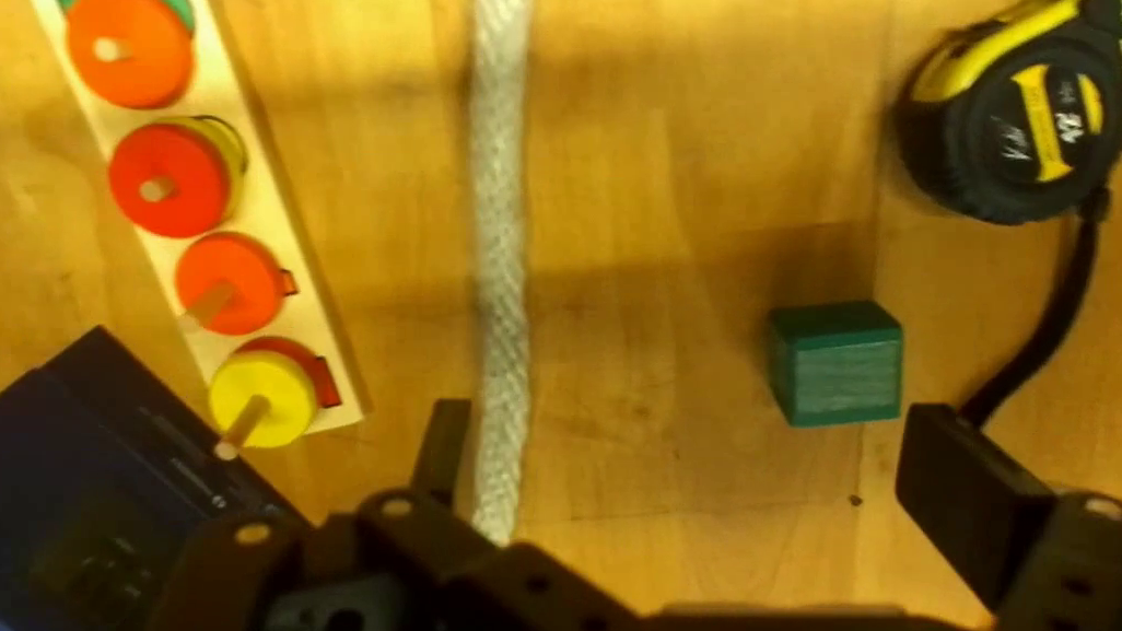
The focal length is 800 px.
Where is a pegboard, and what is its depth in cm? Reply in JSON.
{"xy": [306, 322], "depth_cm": 29.0}
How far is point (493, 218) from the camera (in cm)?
27.4
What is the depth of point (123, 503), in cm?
27.2
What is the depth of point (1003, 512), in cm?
12.7
